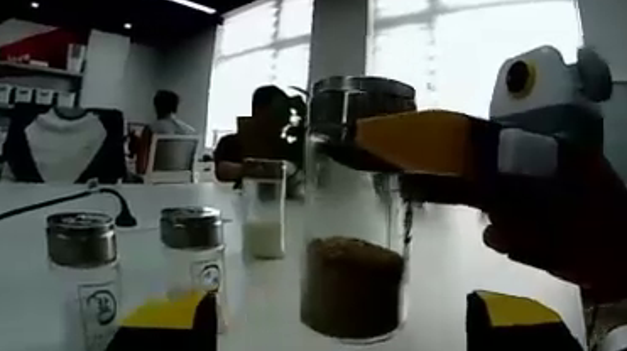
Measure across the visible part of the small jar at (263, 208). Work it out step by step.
Real size ≈ 5.1 cm
Opposite edges: (241, 208), (284, 209)
Apparent size = √((284 − 241)² + (209 − 208)²) = 43 px
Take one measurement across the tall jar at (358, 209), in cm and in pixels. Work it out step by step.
Real size ≈ 4.7 cm
Opposite edges: (305, 207), (410, 211)
Apparent size = √((410 − 305)² + (211 − 207)²) = 105 px
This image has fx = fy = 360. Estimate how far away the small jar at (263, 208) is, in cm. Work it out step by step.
Depth = focal length × real size ÷ apparent size = 360 × 5.1 ÷ 43 = 42.7 cm
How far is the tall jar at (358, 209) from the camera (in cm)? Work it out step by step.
Depth = focal length × real size ÷ apparent size = 360 × 4.7 ÷ 105 = 16.1 cm
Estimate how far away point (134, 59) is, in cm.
455.4
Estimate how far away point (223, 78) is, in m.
4.091
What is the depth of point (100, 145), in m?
0.970
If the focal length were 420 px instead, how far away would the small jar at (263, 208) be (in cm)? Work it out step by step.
Depth = focal length × real size ÷ apparent size = 420 × 5.1 ÷ 43 = 49.8 cm
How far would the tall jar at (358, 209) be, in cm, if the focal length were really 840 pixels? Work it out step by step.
Depth = focal length × real size ÷ apparent size = 840 × 4.7 ÷ 105 = 37.6 cm
